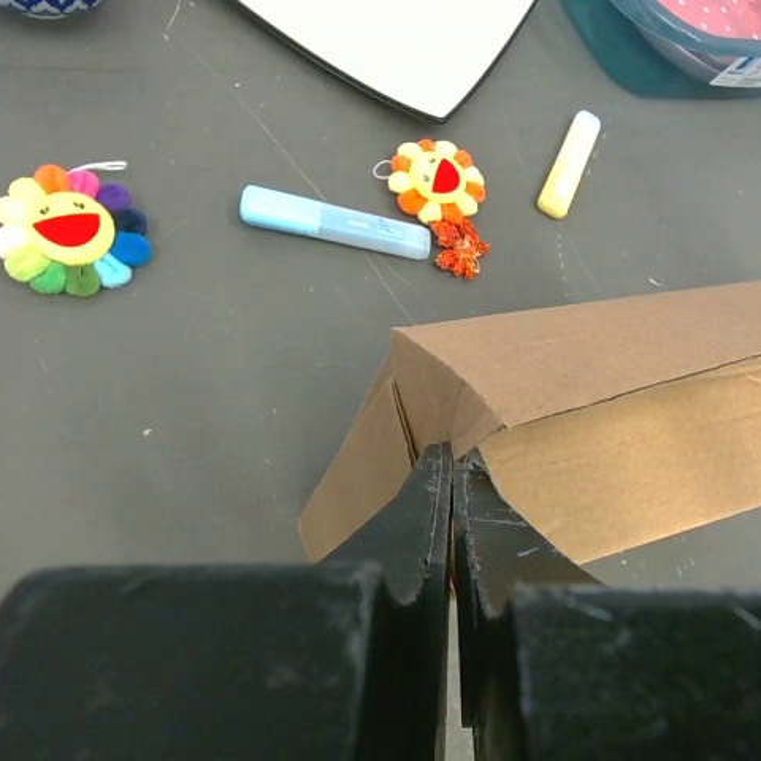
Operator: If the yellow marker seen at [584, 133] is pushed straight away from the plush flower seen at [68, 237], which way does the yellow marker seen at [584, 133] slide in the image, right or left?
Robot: right
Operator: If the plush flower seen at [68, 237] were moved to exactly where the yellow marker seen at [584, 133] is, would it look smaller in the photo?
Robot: yes
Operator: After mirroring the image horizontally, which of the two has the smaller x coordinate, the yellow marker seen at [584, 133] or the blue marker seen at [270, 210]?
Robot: the yellow marker
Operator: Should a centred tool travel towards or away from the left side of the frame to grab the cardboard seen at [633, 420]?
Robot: away from
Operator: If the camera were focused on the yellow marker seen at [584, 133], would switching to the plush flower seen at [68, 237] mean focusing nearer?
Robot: yes
